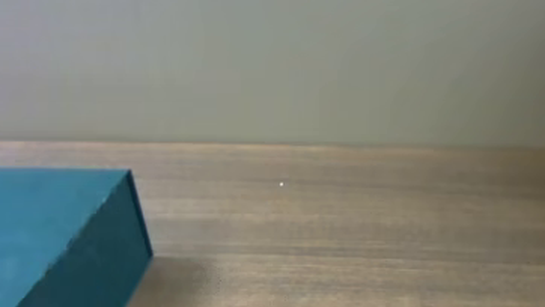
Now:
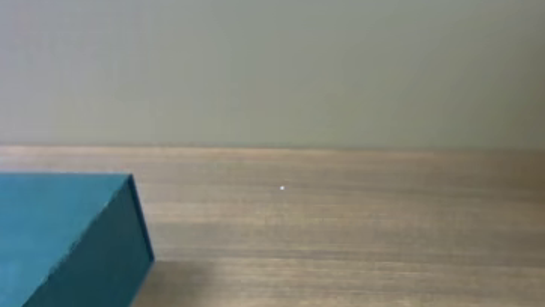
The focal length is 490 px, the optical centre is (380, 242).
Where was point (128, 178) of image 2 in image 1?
[127, 174]
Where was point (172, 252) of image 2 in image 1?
[170, 248]
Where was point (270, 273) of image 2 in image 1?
[269, 269]
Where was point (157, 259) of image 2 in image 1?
[155, 255]
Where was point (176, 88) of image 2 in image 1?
[175, 83]
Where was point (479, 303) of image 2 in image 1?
[479, 300]
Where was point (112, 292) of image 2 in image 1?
[110, 288]
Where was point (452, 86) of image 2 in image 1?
[452, 83]
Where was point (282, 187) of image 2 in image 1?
[281, 183]
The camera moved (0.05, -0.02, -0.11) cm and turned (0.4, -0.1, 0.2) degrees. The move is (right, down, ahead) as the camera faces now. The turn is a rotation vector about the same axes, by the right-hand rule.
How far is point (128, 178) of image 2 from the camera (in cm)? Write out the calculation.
Match in image 1: (127, 174)
Lens distortion: small
Without the rotation = (127, 174) rotated by (-0.4, 0.1, -0.2) degrees = (128, 178)
Disparity in x = 128 - 128 = 0 px, too small to triangulate
Estimated depth ≈ 36.2 cm
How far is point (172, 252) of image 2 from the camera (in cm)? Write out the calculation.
Match in image 1: (170, 248)
Lens distortion: small
Without the rotation = (170, 248) rotated by (-0.4, 0.1, -0.2) degrees = (171, 252)
Disparity in x = 171 - 172 = -1 px, too small to triangulate
Estimated depth ≈ 42.5 cm
